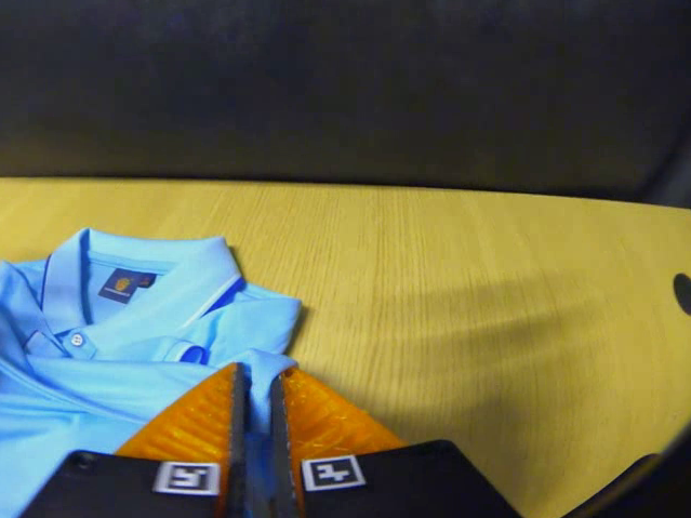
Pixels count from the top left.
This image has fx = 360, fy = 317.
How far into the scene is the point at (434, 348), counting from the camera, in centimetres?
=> Approximately 19.3 centimetres.
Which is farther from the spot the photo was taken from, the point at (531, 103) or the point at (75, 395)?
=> The point at (531, 103).
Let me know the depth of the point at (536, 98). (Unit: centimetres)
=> Approximately 22.9 centimetres.
